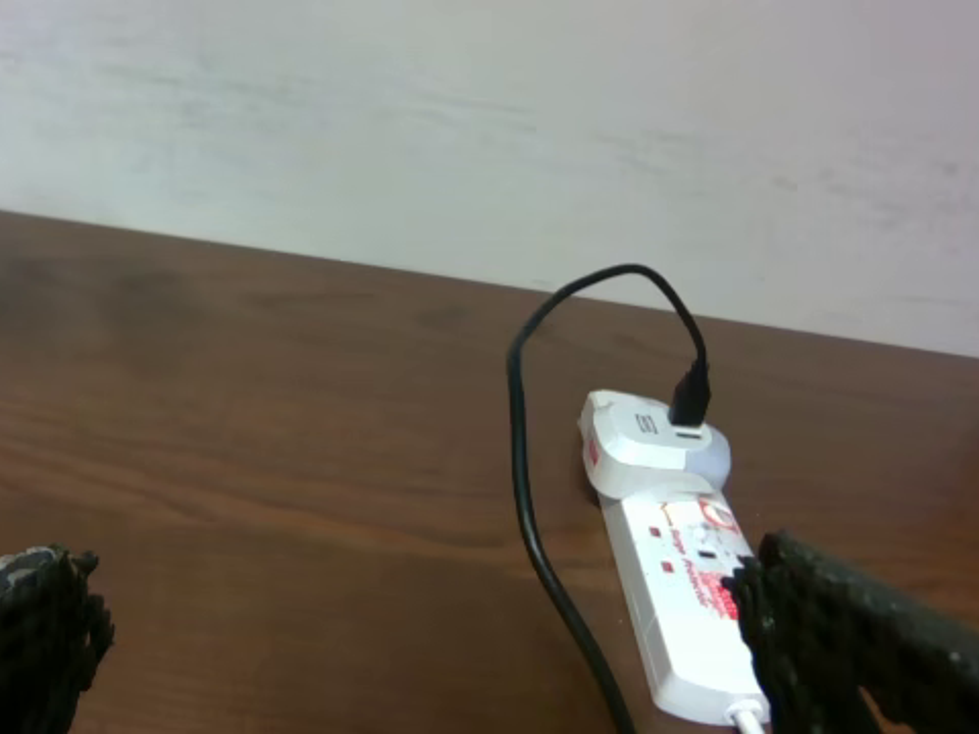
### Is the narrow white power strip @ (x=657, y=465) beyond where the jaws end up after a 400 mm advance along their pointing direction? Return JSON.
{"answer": false}

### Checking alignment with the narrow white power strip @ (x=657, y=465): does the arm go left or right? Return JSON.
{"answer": "right"}

